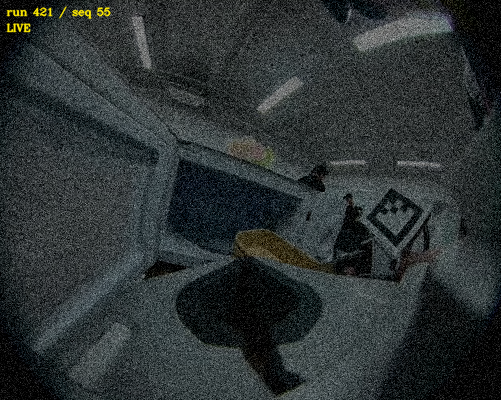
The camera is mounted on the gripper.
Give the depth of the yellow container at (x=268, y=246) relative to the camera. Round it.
9 inches.

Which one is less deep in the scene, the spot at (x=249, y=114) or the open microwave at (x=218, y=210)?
The open microwave at (x=218, y=210).

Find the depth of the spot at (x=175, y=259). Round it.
8 inches.

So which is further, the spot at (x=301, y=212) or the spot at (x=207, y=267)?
The spot at (x=301, y=212).

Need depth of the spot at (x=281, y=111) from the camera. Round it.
122 inches.

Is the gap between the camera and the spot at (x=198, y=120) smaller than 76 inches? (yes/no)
No.

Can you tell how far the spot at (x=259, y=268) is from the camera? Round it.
3 inches.

